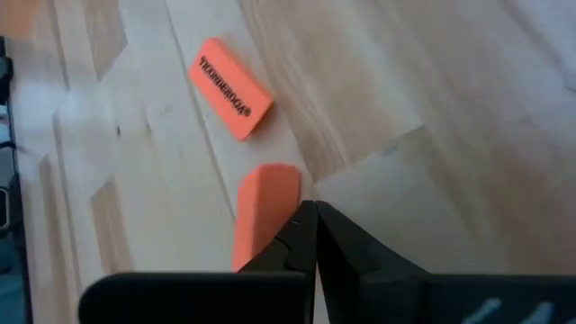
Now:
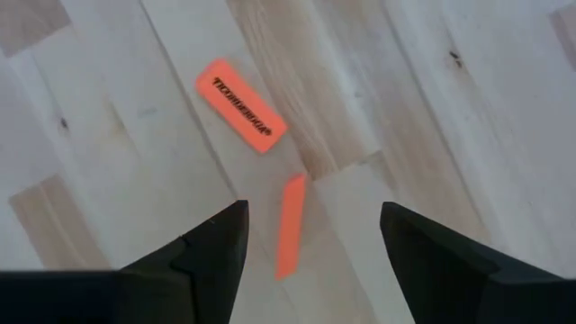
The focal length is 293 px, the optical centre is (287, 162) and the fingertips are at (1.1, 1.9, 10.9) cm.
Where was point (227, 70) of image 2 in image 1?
[213, 47]
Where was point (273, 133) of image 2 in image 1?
[252, 112]
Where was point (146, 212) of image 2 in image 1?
[157, 215]
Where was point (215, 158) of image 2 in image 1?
[211, 154]
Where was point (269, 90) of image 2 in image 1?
[263, 62]
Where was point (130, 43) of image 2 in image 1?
[157, 46]
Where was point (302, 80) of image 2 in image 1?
[300, 39]
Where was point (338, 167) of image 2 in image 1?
[351, 160]
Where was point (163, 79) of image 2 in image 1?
[176, 75]
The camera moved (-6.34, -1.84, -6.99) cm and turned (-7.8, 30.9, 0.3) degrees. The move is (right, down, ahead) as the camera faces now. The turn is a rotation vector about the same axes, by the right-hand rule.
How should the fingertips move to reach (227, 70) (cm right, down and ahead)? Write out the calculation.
In image 1: (213, 47)
Lens distortion: small
With the camera's turn undone = (213, 47) rotated by (7.8, -30.9, -0.3) degrees = (-27, -60)
Shift in x = -27 - 227 = -254 px
Pixels from centre = -27 - 287 = -314 px
Depth = (focal length * move right - pixels from centre * move ahead) / shift = (293 * (-6.34) - (-314) * (-6.99)) / (-254) = (-1857.62 - 2194.86) / (-254) = -4052.48 / (-254) = 16.0 cm
Right of the camera = (x - centre x) * depth / focal length = (227 - 287) * 16.0 / 293 = -3.3 cm
Down from the camera = (y - centre y) * depth / focal length = (70 - 162) * 16.0 / 293 = -5.0 cm
From the fingertips = (right, down, depth) - fingertips = (-3.3, -5.0, 16.0) - (1.1, 1.9, 10.9) = (-4.4, -6.9, 5.1) cm
Is that point where the fingertips would close? no
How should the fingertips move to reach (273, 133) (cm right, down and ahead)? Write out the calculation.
In image 1: (252, 112)
Lens distortion: small
With the camera's turn undone = (252, 112) rotated by (7.8, -30.9, -0.3) degrees = (54, 50)
Shift in x = 54 - 273 = -219 px
Pixels from centre = 54 - 287 = -233 px
Depth = (focal length * move right - pixels from centre * move ahead) / shift = (293 * (-6.34) - (-233) * (-6.99)) / (-219) = (-1857.62 - 1628.67) / (-219) = -3486.29 / (-219) = 15.9 cm
Right of the camera = (x - centre x) * depth / focal length = (273 - 287) * 15.9 / 293 = -0.8 cm
Down from the camera = (y - centre y) * depth / focal length = (133 - 162) * 15.9 / 293 = -1.6 cm
From the fingertips = (right, down, depth) - fingertips = (-0.8, -1.6, 15.9) - (1.1, 1.9, 10.9) = (-1.9, -3.5, 5.0) cm
Is that point where the fingertips would close? no
